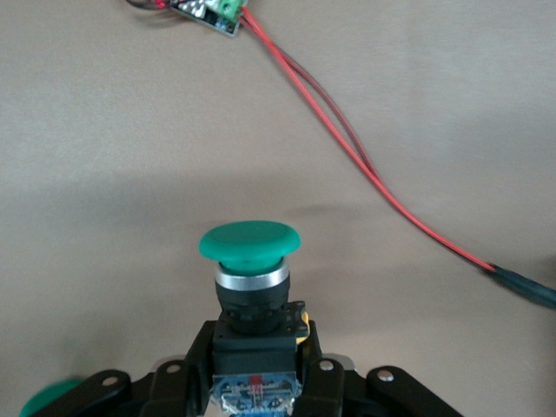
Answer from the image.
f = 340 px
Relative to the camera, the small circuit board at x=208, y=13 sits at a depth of 0.163 m.
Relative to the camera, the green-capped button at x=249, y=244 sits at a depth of 0.132 m.
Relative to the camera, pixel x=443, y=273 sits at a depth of 0.193 m.
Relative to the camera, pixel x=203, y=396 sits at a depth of 0.129 m.
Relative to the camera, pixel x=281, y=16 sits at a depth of 0.167 m.
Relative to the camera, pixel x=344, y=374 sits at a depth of 0.114 m.
